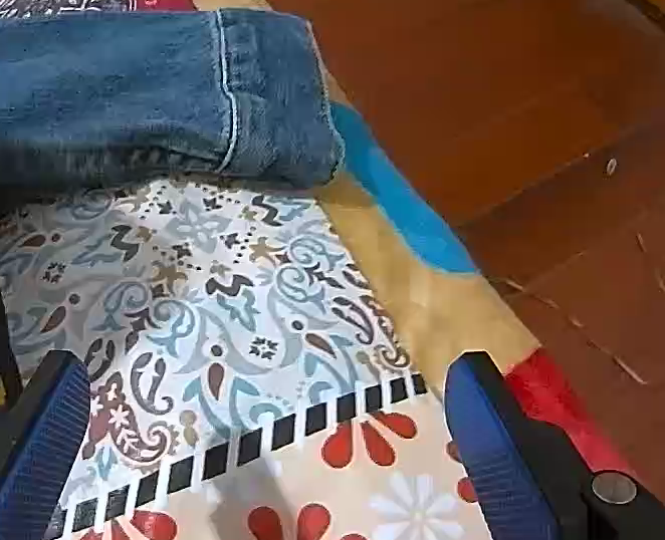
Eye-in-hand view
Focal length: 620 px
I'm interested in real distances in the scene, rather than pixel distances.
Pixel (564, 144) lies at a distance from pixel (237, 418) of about 81.6 centimeters.
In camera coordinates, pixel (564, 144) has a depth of 86.0 centimeters.
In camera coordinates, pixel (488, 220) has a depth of 81.5 centimeters.
